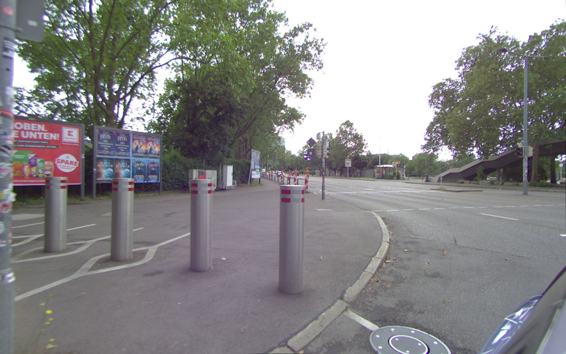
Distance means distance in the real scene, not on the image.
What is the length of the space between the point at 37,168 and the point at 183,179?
8523 millimetres

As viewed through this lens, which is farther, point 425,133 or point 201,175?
point 425,133

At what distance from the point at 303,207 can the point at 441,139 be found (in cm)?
4428

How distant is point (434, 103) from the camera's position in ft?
154

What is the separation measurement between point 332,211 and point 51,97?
106 ft

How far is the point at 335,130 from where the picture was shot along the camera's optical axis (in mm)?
77988

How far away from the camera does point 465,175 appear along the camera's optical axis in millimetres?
40501

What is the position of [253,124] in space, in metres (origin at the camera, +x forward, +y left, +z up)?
(26.32, 2.29, 4.24)

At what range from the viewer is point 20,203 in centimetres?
209

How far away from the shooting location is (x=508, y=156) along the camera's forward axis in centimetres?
3537

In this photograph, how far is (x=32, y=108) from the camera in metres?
29.0

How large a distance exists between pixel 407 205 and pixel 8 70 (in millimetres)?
13368

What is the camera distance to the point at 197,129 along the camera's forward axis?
22339 mm

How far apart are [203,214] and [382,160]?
59.3m

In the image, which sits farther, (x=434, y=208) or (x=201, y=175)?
(x=201, y=175)

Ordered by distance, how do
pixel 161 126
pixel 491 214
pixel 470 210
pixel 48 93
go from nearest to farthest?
pixel 491 214 → pixel 470 210 → pixel 48 93 → pixel 161 126

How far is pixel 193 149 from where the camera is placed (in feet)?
75.8

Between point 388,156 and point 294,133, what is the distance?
24796mm

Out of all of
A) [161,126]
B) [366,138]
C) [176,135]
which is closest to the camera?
[176,135]

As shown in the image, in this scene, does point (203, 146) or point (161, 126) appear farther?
point (161, 126)

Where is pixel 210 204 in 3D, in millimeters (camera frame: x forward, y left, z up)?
(12083, 2861, -1218)

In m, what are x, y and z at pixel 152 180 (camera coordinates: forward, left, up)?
(16.85, 7.30, -0.37)

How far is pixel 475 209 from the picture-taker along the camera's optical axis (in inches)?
436
